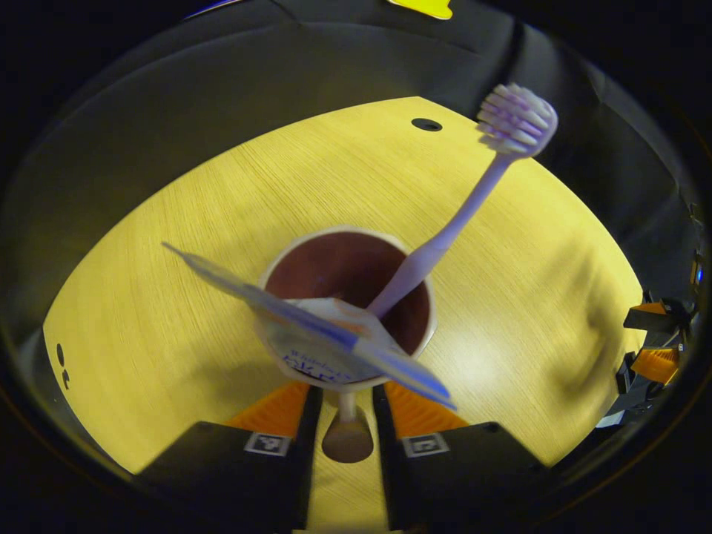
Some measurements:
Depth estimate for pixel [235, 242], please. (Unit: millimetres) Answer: 224 mm, roughly.
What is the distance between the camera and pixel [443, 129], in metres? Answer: 0.343 m or so.
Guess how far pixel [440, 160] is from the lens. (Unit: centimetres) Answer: Close to 29.4 cm.
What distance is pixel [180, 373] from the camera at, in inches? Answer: Somewhere near 6.3 in.
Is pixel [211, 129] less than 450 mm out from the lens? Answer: yes
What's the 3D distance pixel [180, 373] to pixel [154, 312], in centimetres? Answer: It's about 8.2 cm.
